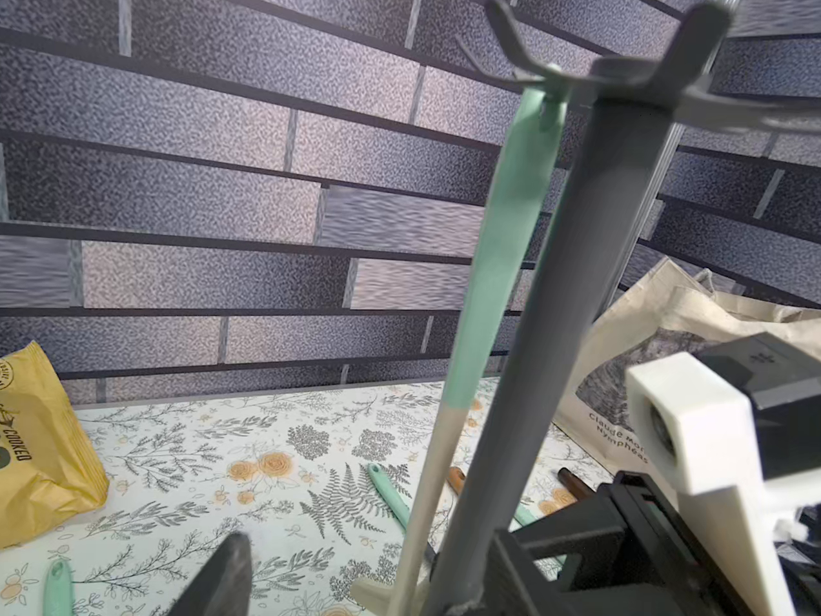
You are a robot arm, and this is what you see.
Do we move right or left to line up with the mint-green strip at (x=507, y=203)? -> To grasp the mint-green strip at (x=507, y=203), the jaws have to slide right.
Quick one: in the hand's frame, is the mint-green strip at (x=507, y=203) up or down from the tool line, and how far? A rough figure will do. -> The up/down move of the end effector in its own frame that lines it up with the mint-green strip at (x=507, y=203) is 0.05 m up.
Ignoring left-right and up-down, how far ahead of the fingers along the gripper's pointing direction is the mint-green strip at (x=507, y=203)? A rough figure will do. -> Along the gripper's pointing direction, the mint-green strip at (x=507, y=203) lies ahead of the fingertips by 0.08 m.
